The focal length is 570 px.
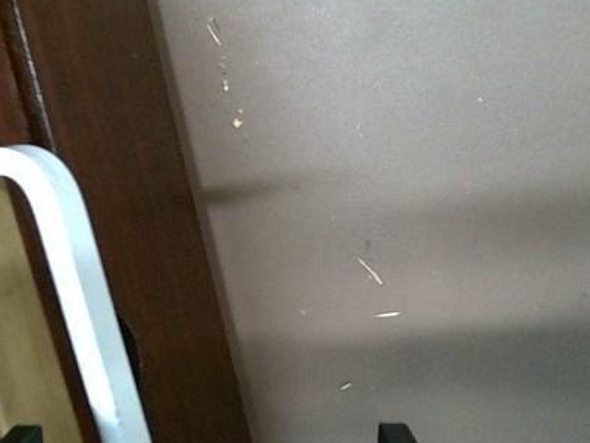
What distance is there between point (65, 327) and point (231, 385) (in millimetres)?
141

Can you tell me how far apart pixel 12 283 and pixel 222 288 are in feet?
0.508

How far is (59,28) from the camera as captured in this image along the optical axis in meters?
0.205

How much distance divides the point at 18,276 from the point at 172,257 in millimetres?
103

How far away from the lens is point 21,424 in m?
0.153

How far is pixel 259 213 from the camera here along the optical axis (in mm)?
294

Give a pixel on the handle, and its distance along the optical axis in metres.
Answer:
(88, 349), 0.148 metres

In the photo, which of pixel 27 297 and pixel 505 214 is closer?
pixel 27 297

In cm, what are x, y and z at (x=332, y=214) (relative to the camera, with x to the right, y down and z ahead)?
(1.8, -0.3, 28.5)

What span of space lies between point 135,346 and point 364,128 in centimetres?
14.4

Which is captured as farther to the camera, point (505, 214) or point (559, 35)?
point (505, 214)

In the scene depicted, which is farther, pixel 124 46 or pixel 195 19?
pixel 195 19

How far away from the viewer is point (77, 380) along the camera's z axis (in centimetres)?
17.9

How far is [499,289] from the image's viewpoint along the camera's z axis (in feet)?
0.902

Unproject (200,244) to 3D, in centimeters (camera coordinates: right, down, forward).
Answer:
(-5.0, 1.2, 29.4)

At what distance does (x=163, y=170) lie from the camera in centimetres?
26.8

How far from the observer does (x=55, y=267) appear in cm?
14.4

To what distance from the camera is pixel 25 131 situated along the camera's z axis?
0.602 ft
